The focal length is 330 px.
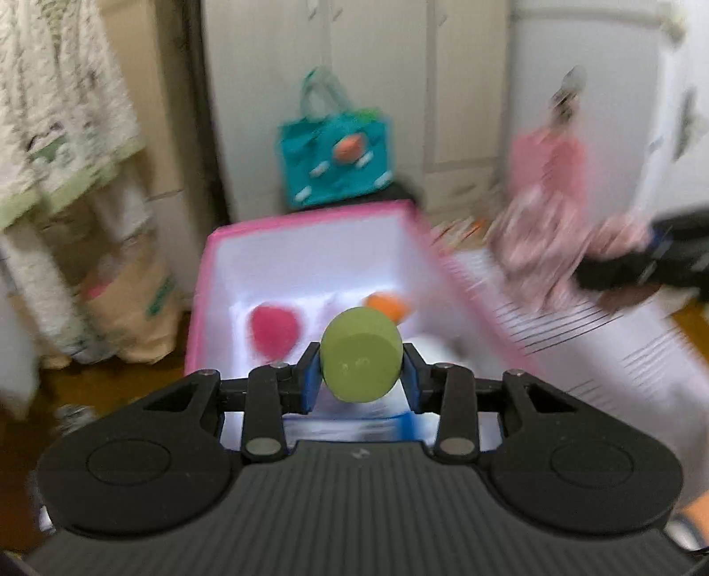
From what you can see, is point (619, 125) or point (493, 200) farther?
point (493, 200)

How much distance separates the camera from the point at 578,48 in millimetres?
668

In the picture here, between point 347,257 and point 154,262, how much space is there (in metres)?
0.87

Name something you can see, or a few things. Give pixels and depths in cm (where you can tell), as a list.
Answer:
- scrunchie (545, 239): 13.3 cm
- orange ball (387, 306)
- red ball (274, 327): 30.9 cm
- green sponge ball (362, 355): 13.0 cm
- pink box (310, 222): 33.4 cm

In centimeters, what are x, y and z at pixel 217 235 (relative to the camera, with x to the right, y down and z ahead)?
(-14.1, -3.7, 31.2)

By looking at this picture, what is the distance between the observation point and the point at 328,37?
0.78 m

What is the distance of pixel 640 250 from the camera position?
110 millimetres

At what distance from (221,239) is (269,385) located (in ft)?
0.85

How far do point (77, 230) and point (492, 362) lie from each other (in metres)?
1.30

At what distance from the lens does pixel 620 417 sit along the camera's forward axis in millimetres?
235

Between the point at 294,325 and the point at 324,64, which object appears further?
the point at 324,64

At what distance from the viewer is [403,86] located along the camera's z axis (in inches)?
37.16

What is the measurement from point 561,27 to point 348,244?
107.8 centimetres

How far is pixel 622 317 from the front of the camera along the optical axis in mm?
348

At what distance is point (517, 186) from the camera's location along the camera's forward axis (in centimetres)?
105.7

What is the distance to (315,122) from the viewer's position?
2.856 ft

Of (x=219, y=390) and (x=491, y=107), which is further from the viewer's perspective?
(x=491, y=107)

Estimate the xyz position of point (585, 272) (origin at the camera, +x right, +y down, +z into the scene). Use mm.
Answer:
(102, 0, 123)
